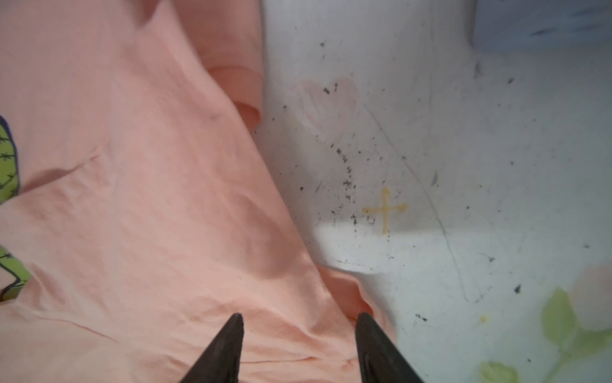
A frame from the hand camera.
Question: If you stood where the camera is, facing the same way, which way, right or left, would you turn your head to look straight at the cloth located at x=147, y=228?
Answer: left

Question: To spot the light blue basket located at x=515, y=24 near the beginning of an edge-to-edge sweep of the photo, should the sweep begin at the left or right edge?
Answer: right

